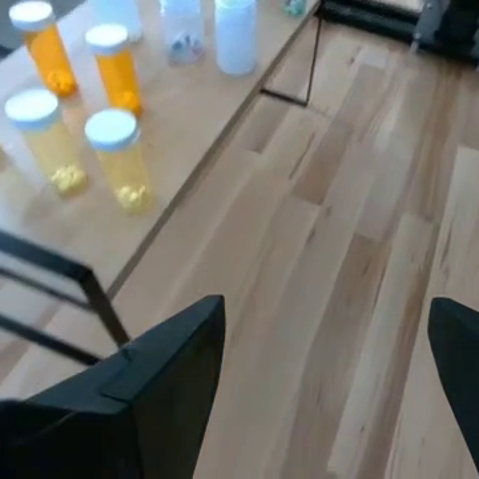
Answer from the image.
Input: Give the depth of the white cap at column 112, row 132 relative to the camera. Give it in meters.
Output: 0.224m
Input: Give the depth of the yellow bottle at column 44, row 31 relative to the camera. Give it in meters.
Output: 0.287m
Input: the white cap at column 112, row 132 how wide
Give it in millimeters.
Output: 27mm
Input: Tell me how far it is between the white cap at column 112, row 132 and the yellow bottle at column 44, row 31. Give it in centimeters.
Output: 12.9cm
